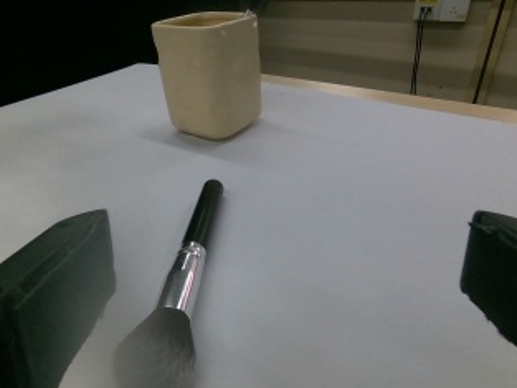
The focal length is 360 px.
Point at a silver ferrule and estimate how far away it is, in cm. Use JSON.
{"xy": [180, 291], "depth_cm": 18.6}
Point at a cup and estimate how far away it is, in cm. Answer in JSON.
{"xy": [207, 42], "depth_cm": 30.5}
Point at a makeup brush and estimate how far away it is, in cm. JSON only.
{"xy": [156, 352], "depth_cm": 15.8}
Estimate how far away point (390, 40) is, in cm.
135.8
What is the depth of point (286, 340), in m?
0.174
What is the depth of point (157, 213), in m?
0.269
